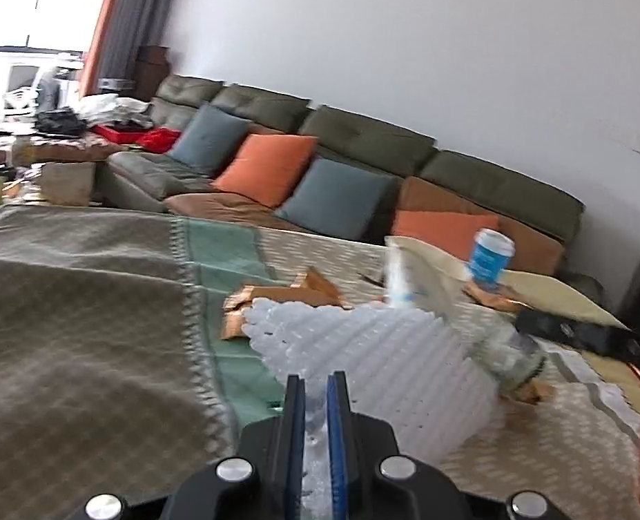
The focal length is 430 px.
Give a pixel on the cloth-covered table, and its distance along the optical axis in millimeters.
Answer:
(41, 345), 213 millimeters

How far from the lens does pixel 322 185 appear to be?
1.797 meters

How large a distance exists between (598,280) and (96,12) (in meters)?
4.124

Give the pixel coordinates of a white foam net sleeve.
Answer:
(386, 366)

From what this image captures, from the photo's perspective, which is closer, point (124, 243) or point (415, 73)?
point (124, 243)

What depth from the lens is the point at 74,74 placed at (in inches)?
139.56

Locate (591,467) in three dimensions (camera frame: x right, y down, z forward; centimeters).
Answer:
(20.9, 15.6, 24.8)

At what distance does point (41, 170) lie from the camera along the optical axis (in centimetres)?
95.1

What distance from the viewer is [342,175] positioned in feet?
5.862

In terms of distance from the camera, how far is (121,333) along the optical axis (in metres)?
0.258

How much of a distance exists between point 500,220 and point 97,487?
159.0 cm

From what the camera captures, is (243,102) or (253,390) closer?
(253,390)

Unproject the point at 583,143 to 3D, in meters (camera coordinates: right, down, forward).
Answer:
(1.130, -0.515, 1.534)

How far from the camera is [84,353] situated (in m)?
0.221

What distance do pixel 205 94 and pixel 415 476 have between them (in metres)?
2.867

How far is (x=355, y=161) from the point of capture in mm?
1935

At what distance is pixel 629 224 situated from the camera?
145.0 cm

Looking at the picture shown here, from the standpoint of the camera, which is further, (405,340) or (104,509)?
(405,340)

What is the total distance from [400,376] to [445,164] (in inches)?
69.24
